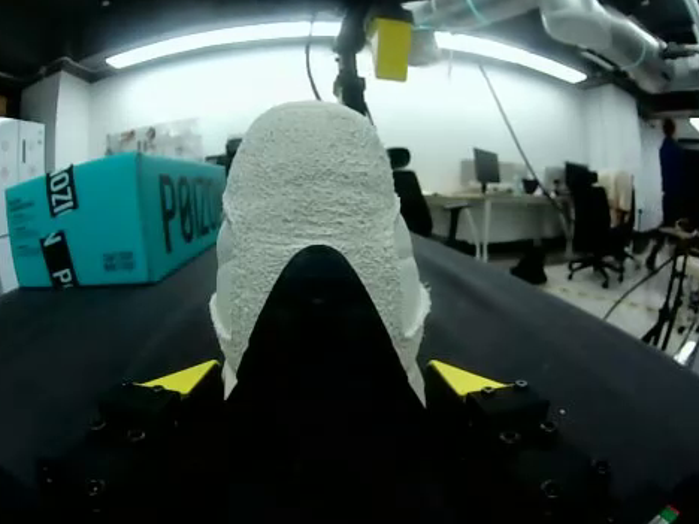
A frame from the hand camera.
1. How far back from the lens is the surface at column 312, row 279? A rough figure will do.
Roughly 0.08 m.
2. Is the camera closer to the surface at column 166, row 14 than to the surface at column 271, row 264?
no
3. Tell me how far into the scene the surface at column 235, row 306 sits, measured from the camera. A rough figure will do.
About 0.09 m from the camera.
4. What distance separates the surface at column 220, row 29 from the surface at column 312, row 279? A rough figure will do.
Estimated: 3.23 m.
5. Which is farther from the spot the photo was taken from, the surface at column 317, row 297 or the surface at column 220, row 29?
The surface at column 220, row 29 is the farther one.
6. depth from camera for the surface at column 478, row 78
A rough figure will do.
The surface at column 478, row 78 sits about 3.14 m away.
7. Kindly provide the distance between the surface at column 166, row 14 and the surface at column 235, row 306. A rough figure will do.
It comes to 3.65 m.
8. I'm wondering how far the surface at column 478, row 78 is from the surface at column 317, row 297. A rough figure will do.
Just about 4.11 m.
